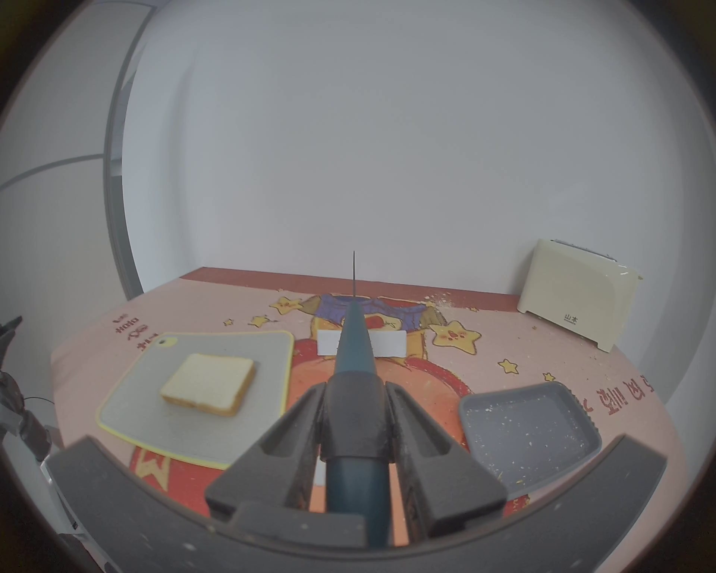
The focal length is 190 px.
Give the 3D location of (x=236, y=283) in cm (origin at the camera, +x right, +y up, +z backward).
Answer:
(-32.3, 0.9, -46.9)

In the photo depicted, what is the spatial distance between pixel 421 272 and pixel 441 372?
0.281 meters

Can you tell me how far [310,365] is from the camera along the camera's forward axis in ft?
0.750

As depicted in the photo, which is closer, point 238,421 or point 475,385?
point 238,421

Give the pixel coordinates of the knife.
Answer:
(354, 337)

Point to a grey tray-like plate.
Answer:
(530, 434)

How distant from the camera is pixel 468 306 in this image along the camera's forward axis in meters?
0.369

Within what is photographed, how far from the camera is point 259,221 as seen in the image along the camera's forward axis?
49.7 centimetres

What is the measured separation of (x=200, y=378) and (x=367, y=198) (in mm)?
444

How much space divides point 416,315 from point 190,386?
13.84 inches

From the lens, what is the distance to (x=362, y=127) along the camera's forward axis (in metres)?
0.355

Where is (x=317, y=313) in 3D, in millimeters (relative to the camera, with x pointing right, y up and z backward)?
(-71, -49, -343)

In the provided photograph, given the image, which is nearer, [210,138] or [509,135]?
[509,135]

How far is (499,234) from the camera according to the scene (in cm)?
37.6

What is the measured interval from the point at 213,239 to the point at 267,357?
0.559 m

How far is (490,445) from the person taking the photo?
0.121 m

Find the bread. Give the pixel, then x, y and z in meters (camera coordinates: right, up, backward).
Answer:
(208, 382), at (-0.173, -0.111, -0.178)

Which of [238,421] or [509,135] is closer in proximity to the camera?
[238,421]

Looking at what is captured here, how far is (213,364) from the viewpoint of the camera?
20.3 cm

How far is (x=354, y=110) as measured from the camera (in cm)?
34.2
